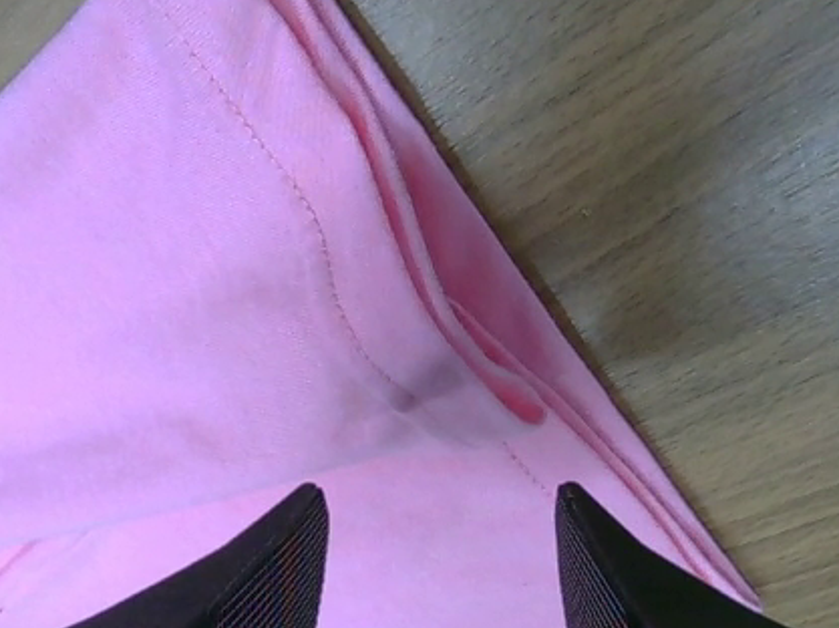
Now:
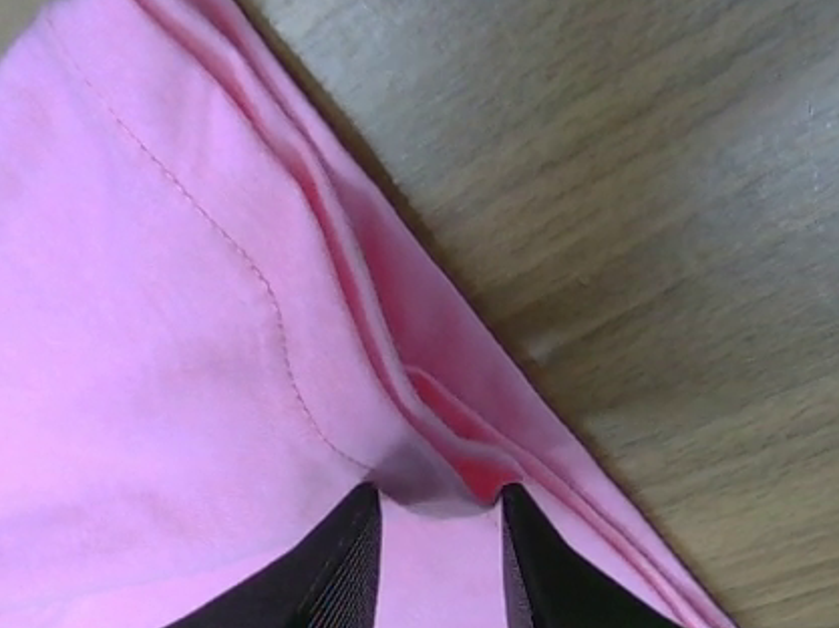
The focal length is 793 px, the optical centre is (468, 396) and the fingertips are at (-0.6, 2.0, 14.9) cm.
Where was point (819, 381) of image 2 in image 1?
[807, 306]
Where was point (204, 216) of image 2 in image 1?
[261, 147]
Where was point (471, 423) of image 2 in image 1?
[498, 353]
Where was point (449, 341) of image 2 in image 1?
[479, 271]
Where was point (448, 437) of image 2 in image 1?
[480, 361]
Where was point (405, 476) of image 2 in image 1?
[438, 395]
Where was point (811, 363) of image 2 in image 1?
[799, 288]
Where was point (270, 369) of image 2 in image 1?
[315, 292]
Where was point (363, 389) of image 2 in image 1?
[406, 307]
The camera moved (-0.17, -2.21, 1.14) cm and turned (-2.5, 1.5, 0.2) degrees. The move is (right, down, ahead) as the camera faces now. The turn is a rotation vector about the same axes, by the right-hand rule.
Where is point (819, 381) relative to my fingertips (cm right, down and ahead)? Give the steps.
In image 1: (807, 306)
Lens distortion: small
Corrected for the turn = (807, 306) rotated by (2.5, -1.5, -0.2) degrees = (784, 271)
Shift in y = 271 - 381 = -110 px
Pixels from centre = 271 - 396 = -125 px
Depth = (focal length * move down - pixels from centre * move ahead) / shift = (793 * (-2.21) - (-125) * 1.14) / (-110) = (-1752.53 - (-142.5)) / (-110) = -1610.03 / (-110) = 14.6 cm
Right of the camera = (x - centre x) * depth / focal length = (819 - 468) * 14.6 / 793 = 6.5 cm
Down from the camera = (y - centre y) * depth / focal length = (381 - 396) * 14.6 / 793 = -0.3 cm
Offset = (right, down, depth) - fingertips = (6.5, -0.3, 14.6) - (-0.6, 2.0, 14.9) = (7.1, -2.3, -0.3) cm
Between the fingers? no
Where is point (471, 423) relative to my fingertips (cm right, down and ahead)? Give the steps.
In image 1: (498, 353)
Lens distortion: small
Corrected for the turn = (498, 353) rotated by (2.5, -1.5, -0.2) degrees = (477, 318)
Shift in y = 318 - 423 = -105 px
Pixels from centre = 318 - 396 = -78 px
Depth = (focal length * move down - pixels from centre * move ahead) / shift = (793 * (-2.21) - (-78) * 1.14) / (-105) = (-1752.53 - (-88.92)) / (-105) = -1663.61 / (-105) = 15.8 cm
Right of the camera = (x - centre x) * depth / focal length = (471 - 468) * 15.8 / 793 = 0.1 cm
Down from the camera = (y - centre y) * depth / focal length = (423 - 396) * 15.8 / 793 = 0.5 cm
Offset = (right, down, depth) - fingertips = (0.1, 0.5, 15.8) - (-0.6, 2.0, 14.9) = (0.7, -1.5, 0.9) cm
Between the fingers? no
